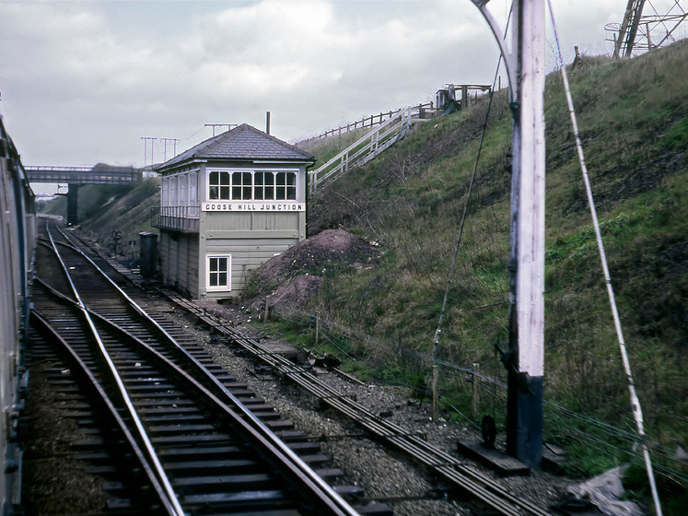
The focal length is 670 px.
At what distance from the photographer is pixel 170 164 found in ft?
85.7

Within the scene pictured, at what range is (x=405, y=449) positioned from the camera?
24.8ft

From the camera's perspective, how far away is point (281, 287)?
19676 millimetres

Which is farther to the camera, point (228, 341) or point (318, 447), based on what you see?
point (228, 341)

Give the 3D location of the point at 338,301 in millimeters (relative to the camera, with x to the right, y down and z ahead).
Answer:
(-141, 1111, 16969)

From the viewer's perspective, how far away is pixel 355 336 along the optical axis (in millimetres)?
14125

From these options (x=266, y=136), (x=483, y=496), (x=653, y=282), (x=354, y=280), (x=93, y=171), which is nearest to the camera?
(x=483, y=496)

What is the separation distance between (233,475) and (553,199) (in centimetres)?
1285

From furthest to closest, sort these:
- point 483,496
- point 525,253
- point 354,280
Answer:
point 354,280 > point 525,253 > point 483,496

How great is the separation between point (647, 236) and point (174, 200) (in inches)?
779

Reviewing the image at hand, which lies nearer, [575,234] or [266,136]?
[575,234]

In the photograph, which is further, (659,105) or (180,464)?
(659,105)

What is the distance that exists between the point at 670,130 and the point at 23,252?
14555mm

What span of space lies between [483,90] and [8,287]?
115 feet

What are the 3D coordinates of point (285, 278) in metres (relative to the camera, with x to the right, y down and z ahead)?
(-1.78, 0.62, 20.14)

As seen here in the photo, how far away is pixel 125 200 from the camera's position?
74925 millimetres

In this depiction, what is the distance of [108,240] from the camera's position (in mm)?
49942

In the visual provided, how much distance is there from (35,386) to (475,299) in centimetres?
814

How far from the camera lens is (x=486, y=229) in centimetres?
1754

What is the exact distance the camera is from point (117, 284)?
26.1 metres

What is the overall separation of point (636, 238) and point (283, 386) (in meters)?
6.93

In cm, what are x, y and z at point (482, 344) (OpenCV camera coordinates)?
(242, 151, 1171)

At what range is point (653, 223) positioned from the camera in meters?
12.5
